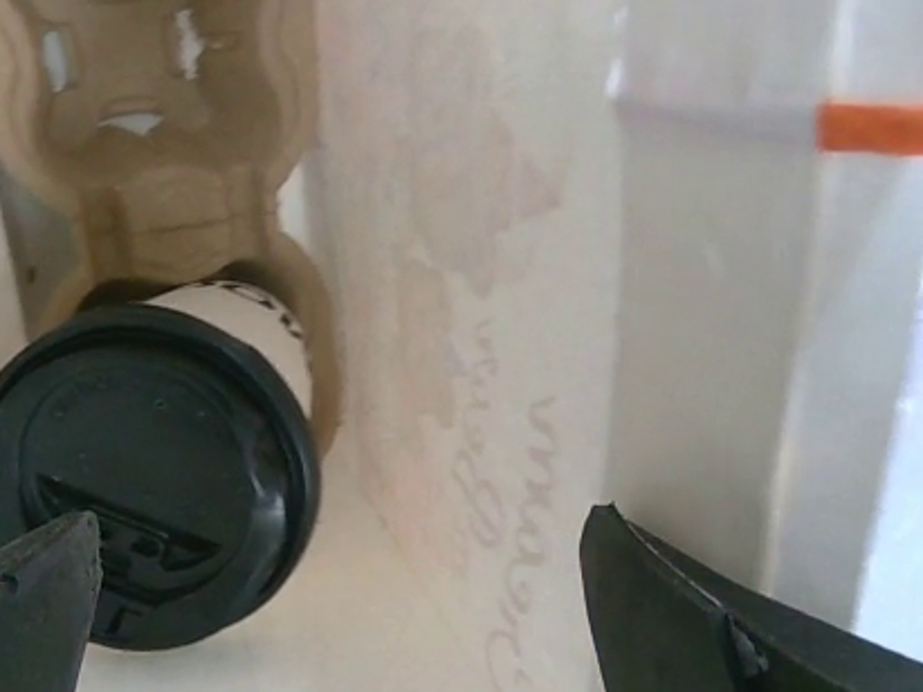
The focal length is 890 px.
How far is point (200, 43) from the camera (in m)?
0.319
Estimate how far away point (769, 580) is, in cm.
11.7
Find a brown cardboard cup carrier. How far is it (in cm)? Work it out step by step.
Location: (135, 3)
Endpoints: (8, 171), (301, 150)
Size in pixels = √((301 − 8)² + (171 − 150)²) = 294 px
Physical size ≈ 10.2 cm
Depth = focal length × physical size / size in pixels = 890 × 10.2 / 294 = 30.9 cm
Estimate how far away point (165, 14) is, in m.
0.313
